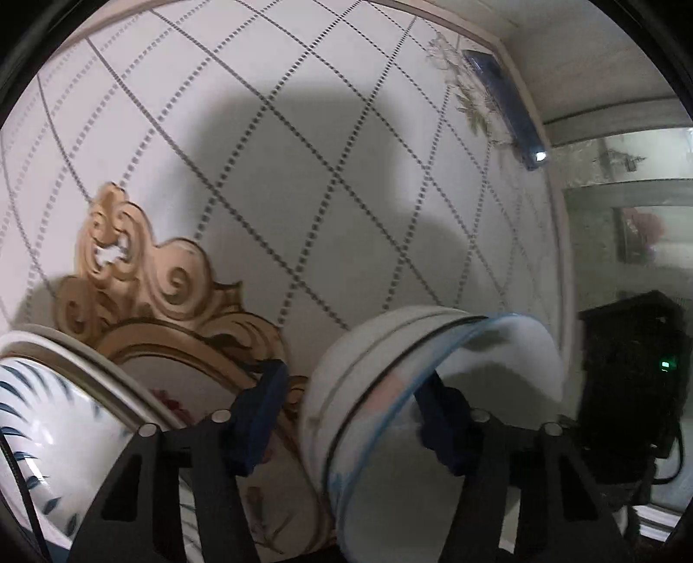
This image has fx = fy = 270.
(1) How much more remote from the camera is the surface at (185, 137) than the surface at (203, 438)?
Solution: 4 centimeters
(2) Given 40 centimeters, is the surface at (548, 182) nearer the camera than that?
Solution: Yes
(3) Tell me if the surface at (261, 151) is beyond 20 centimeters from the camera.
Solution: No
